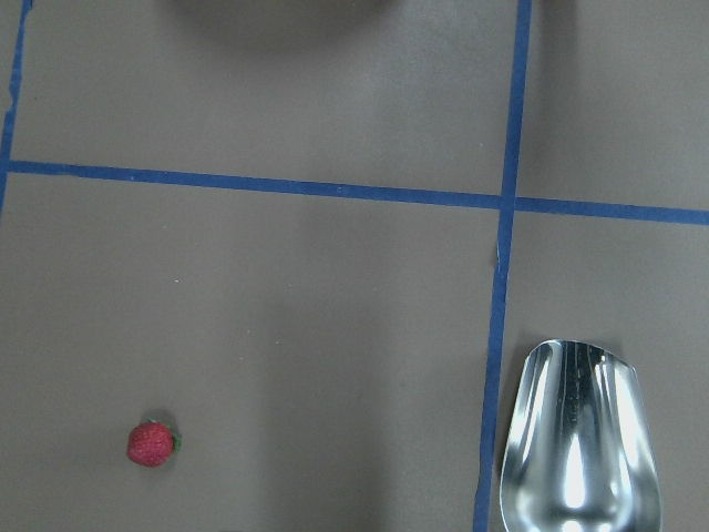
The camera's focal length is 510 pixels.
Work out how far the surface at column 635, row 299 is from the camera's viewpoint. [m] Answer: 0.357m.
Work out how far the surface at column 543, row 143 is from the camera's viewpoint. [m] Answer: 0.371m.
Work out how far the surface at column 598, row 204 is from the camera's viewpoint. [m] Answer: 0.364m.
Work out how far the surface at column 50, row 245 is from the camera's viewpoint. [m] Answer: 0.406m.
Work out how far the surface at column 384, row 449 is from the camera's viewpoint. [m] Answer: 0.368m.
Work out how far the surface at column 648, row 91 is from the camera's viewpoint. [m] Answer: 0.366m.
